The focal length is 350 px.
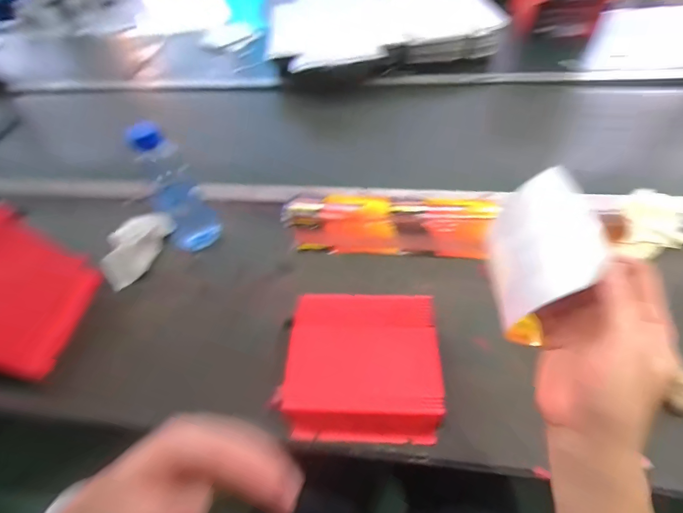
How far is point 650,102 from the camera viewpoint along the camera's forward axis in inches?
34.84

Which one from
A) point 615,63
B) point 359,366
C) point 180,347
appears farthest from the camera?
point 615,63

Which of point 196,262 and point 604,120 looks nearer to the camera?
point 196,262

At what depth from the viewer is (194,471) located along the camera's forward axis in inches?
8.50

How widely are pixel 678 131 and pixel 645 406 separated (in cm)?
104.3

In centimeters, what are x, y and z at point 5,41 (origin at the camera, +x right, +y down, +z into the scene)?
(-98.9, -63.1, 104.0)

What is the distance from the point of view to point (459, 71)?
923mm

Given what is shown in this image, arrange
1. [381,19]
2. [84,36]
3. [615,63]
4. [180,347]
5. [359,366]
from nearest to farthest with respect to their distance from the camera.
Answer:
[359,366]
[180,347]
[615,63]
[381,19]
[84,36]

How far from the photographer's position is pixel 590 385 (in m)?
0.222

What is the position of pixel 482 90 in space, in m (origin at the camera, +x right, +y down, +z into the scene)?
(0.373, -0.438, 0.940)

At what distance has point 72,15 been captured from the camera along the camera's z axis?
1.330 meters

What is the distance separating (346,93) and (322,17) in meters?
0.291

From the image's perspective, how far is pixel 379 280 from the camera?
0.577 metres

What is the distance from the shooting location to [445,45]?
0.878 m

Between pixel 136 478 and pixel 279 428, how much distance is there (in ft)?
1.036

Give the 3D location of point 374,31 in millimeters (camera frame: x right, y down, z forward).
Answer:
(90, -608, 961)

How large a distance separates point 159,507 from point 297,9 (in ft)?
3.982

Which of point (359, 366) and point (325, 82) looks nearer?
point (359, 366)

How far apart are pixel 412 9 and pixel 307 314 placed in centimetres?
100.0

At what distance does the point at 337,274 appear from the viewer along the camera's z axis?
58.0 centimetres

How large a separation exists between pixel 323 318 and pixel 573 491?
273 millimetres

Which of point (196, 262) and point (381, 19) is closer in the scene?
point (196, 262)

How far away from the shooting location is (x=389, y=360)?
40.5 cm
